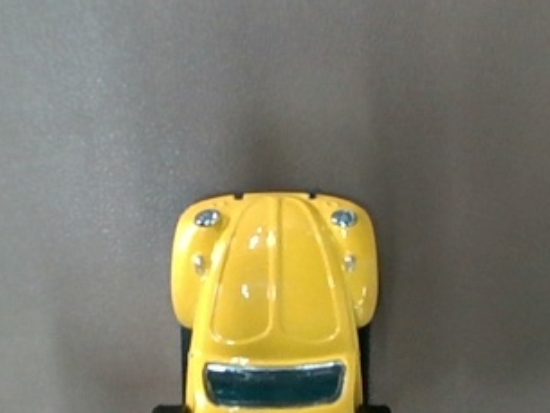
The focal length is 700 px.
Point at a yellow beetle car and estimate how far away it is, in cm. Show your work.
Pixel: (269, 372)
Opposite edges: (184, 398), (363, 398)
Size in the image = 363 - 184 = 179 px
Actual size ~ 3.8 cm
Distance = focal length * actual size / size in the image = 700 * 3.8 / 179 = 14.9 cm
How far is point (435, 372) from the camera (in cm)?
17.8
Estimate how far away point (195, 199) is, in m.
0.171
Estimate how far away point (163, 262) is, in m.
0.172
